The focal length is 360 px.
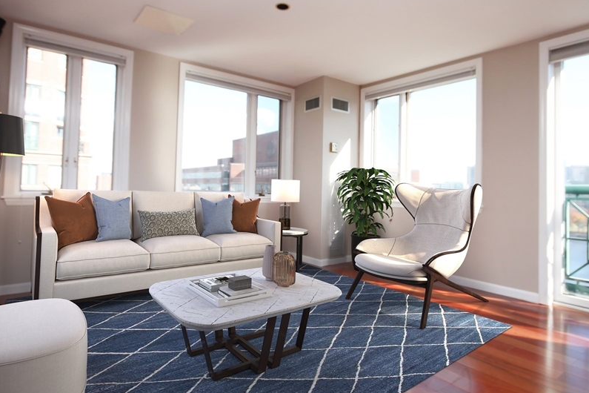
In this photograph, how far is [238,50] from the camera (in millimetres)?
4068

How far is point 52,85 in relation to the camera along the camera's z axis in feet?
12.0

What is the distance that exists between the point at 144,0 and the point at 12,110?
167 centimetres

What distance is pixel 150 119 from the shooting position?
417cm

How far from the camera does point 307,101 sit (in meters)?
5.21

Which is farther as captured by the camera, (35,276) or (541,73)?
(541,73)

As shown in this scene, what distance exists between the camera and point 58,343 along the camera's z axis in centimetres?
145

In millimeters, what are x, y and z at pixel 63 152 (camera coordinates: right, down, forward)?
(-2399, -464, 3735)

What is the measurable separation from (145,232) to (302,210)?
2326 millimetres

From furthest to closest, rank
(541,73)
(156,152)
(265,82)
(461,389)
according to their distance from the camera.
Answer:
(265,82), (156,152), (541,73), (461,389)

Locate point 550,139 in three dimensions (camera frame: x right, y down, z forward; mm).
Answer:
(2501, -566, 3507)

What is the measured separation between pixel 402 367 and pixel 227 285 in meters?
1.12

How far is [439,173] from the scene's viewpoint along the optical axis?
4520 millimetres

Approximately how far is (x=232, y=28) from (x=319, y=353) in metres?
3.02

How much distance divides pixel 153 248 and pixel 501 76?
12.8 feet

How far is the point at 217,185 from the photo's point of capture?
4885mm

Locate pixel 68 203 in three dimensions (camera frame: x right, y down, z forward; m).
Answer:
(-1.94, 0.05, 3.12)

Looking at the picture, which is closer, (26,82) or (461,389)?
(461,389)

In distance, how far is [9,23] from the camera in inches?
132

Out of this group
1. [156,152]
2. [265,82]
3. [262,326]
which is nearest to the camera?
[262,326]

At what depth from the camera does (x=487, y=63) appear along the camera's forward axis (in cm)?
391

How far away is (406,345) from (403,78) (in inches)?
138

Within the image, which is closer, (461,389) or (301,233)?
(461,389)
